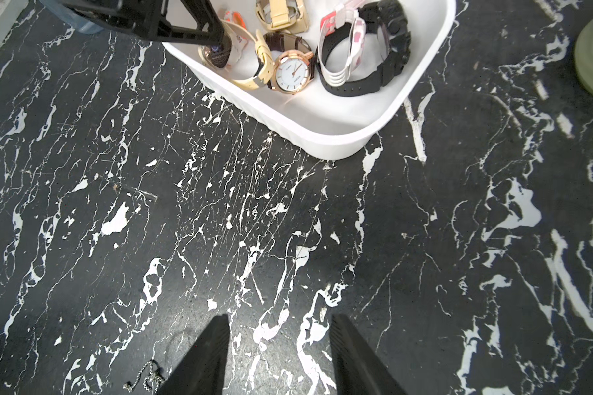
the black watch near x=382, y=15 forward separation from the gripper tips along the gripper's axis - 17.9 cm
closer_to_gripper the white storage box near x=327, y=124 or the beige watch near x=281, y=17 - the white storage box
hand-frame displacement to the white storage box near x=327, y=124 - right 4.6 cm / up 5.0 cm / forward 17.6 cm
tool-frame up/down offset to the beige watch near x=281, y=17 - up 14.1 cm
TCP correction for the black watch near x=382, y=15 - right 8.7 cm / up 13.6 cm
